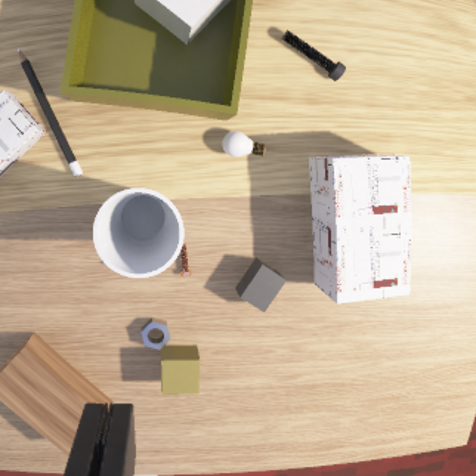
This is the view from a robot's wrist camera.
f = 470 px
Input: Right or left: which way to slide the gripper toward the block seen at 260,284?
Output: right
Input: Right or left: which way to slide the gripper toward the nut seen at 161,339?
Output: right
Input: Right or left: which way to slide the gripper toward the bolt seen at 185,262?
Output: right
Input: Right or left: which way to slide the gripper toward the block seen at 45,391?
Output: left
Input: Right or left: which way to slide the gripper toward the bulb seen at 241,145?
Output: right
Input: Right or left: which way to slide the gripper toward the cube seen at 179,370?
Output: right
